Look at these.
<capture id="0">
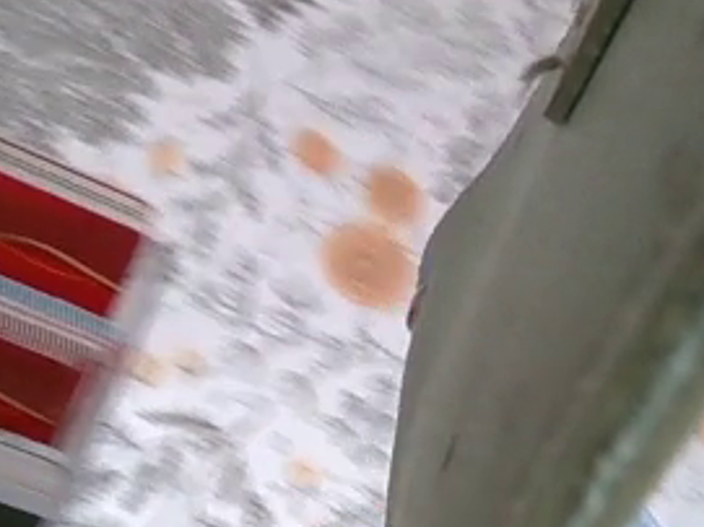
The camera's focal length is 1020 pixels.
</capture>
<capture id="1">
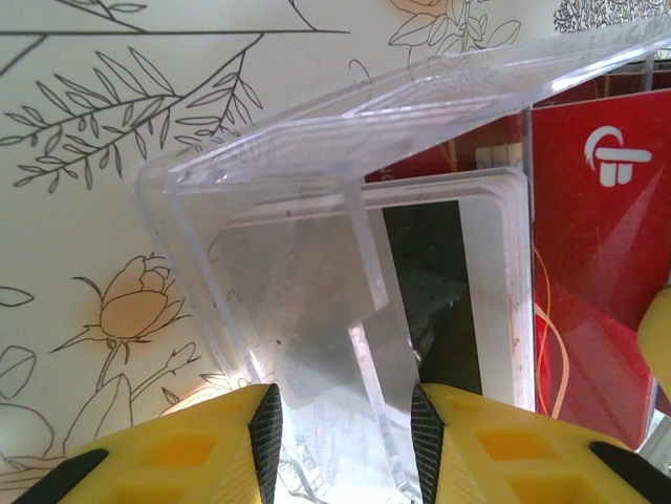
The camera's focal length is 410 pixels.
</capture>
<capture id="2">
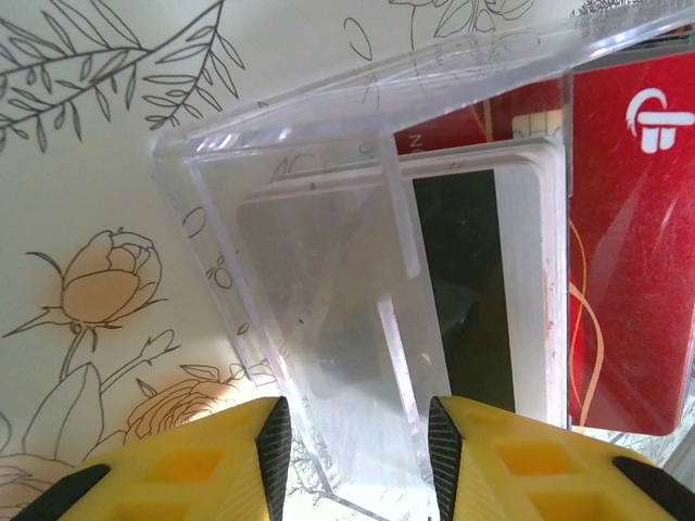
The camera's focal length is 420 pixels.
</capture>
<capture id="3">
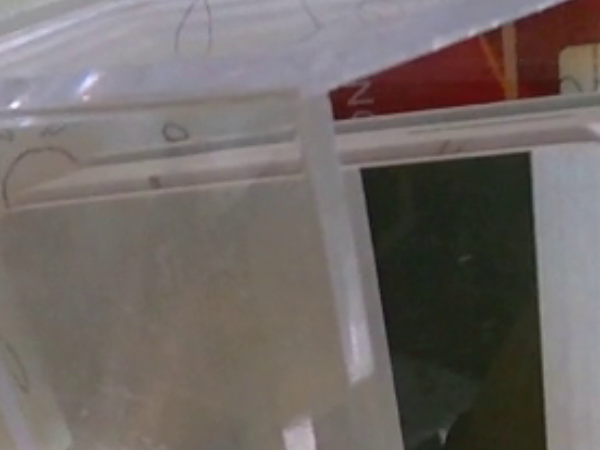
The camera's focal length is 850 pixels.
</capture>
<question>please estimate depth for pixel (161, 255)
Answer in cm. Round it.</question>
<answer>7 cm</answer>
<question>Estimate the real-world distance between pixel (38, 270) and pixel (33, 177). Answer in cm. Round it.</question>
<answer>1 cm</answer>
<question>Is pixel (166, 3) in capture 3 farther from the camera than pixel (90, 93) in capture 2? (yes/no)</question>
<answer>yes</answer>
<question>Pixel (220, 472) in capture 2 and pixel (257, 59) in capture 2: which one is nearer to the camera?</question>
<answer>pixel (220, 472) in capture 2</answer>
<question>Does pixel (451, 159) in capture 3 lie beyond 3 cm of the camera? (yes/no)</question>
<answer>yes</answer>
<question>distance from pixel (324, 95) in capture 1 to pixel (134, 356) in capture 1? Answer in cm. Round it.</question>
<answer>7 cm</answer>
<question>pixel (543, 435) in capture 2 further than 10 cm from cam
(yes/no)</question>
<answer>no</answer>
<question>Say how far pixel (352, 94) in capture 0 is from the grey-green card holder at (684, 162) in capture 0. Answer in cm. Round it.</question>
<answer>42 cm</answer>
